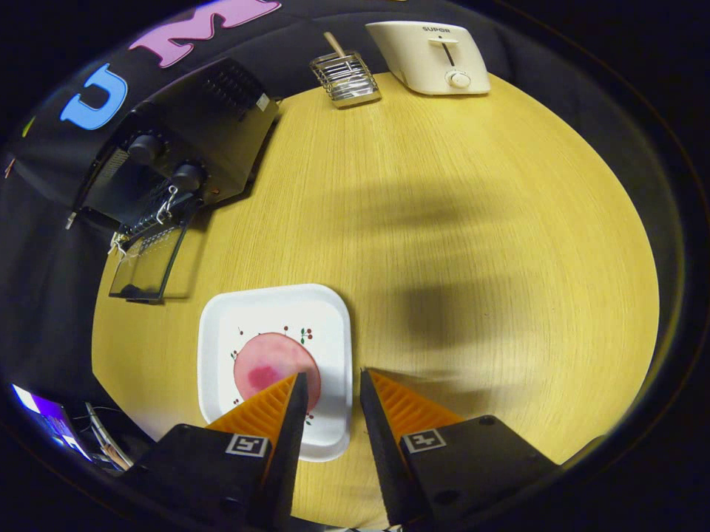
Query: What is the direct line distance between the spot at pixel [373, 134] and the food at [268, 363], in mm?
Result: ~288 mm
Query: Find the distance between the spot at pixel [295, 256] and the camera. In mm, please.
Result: ~218 mm
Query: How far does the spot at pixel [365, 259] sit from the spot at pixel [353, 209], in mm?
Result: ~56 mm
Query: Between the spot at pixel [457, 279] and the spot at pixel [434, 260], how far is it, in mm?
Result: ~24 mm
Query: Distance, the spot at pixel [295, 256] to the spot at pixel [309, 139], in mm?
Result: ~191 mm
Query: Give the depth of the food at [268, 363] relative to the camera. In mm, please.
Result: ~177 mm
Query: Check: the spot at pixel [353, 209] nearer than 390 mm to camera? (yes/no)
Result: yes
